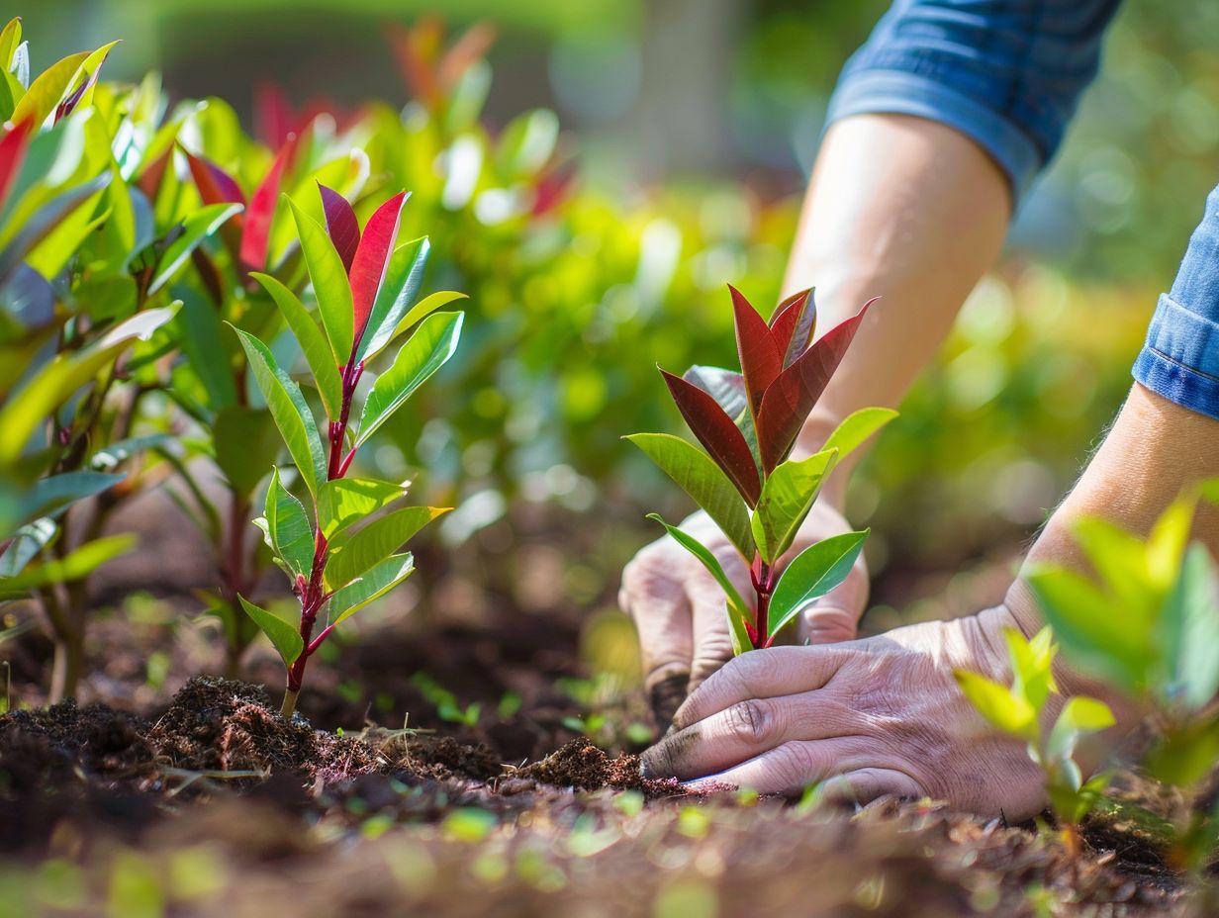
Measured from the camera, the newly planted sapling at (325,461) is 78 cm away.
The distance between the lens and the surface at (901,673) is 77 cm.
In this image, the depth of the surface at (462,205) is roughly 114 cm.
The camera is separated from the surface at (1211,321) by 74 cm.
